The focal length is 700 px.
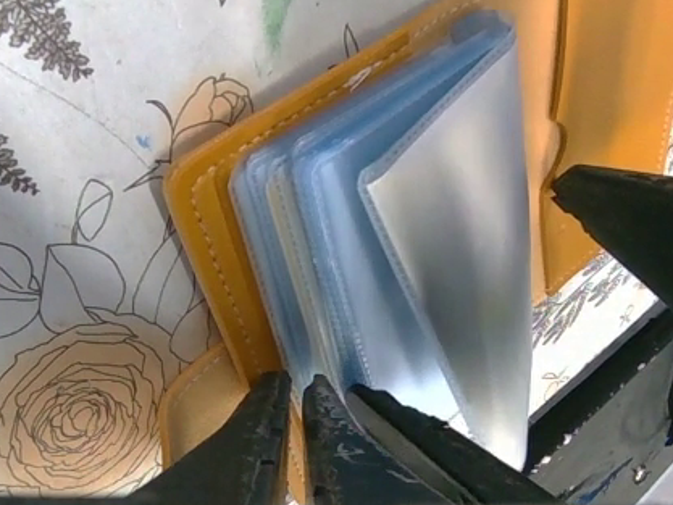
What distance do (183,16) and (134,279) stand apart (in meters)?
0.04

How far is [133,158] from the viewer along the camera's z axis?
0.370ft

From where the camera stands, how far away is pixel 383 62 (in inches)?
5.38

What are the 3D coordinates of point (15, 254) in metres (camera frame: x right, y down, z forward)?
(-0.050, 0.000, 0.105)

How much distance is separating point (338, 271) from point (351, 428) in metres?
0.04

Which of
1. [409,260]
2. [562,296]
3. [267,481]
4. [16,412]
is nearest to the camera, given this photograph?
[267,481]

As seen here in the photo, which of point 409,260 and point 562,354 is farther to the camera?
point 562,354

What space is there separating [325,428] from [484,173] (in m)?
0.07

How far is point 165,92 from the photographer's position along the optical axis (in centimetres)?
11.3

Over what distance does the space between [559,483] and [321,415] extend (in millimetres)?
228

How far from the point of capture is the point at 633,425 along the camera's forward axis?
13.25 inches

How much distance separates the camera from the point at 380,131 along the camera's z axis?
0.13 metres

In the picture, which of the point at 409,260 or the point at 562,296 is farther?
the point at 562,296

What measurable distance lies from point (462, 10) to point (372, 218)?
0.05m

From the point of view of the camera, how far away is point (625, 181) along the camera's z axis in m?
0.18

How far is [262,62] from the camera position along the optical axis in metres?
0.12

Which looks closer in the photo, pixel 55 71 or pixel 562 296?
pixel 55 71

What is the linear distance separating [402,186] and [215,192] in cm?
3.4

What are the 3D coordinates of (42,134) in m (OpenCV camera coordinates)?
(-0.044, -0.017, 0.102)

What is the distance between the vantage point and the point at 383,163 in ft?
0.42

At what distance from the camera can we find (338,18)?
5.19 inches

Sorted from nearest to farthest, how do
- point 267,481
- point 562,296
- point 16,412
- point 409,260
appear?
point 267,481 < point 16,412 < point 409,260 < point 562,296

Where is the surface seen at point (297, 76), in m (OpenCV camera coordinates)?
(-0.007, -0.032, 0.130)
